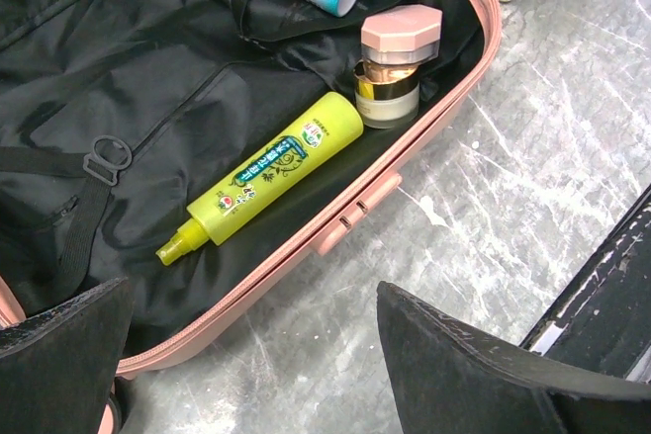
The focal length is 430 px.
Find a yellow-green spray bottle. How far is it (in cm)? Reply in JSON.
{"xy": [271, 179], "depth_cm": 36.0}
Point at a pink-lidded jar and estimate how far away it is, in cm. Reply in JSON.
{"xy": [394, 59], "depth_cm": 35.4}
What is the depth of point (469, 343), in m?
0.09
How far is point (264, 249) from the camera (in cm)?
35.7
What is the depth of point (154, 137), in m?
0.40
